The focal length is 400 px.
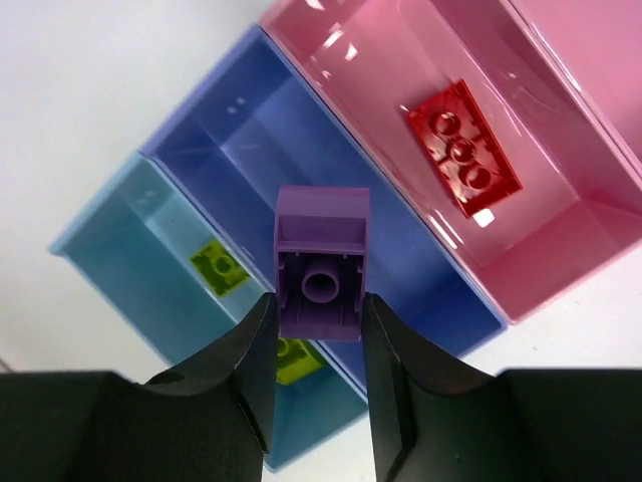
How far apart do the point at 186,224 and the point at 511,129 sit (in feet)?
0.667

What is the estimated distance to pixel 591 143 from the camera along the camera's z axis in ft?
0.527

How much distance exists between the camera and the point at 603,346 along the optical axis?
0.798ft

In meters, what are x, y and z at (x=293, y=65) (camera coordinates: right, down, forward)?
(-0.014, -0.072, 0.157)

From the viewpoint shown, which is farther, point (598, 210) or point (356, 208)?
point (598, 210)

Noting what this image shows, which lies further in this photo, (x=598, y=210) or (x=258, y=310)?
(x=598, y=210)

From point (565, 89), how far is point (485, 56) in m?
0.059

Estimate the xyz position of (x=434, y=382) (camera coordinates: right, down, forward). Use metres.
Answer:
(0.019, 0.024, 0.068)

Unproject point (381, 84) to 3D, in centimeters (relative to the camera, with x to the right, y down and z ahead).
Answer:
(3.0, -8.9, 21.7)

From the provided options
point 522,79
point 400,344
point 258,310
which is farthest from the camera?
point 522,79

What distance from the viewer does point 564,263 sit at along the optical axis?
0.591ft

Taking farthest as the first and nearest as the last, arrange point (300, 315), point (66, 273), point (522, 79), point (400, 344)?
point (66, 273) > point (522, 79) > point (300, 315) > point (400, 344)

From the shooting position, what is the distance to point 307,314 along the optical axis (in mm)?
146

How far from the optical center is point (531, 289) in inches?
7.16

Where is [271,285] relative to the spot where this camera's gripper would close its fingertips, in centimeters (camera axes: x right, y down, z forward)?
(-2.4, -0.3, 3.7)

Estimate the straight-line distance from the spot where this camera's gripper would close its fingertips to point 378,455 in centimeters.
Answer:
5.7

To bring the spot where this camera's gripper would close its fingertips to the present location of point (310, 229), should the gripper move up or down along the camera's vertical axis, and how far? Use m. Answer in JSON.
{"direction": "up", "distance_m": 0.027}

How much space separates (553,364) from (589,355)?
22 millimetres

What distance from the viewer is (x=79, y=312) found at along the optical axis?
290mm

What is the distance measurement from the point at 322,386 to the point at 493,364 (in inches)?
4.40

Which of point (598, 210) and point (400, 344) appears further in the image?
point (598, 210)

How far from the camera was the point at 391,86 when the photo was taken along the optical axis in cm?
21.7

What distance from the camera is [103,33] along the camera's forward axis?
0.233 metres

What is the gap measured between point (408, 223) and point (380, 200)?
22 mm

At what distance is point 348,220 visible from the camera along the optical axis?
127 mm

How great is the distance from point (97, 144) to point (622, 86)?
0.306 m

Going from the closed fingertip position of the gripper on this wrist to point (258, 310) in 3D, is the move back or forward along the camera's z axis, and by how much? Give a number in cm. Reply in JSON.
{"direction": "back", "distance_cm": 2.7}
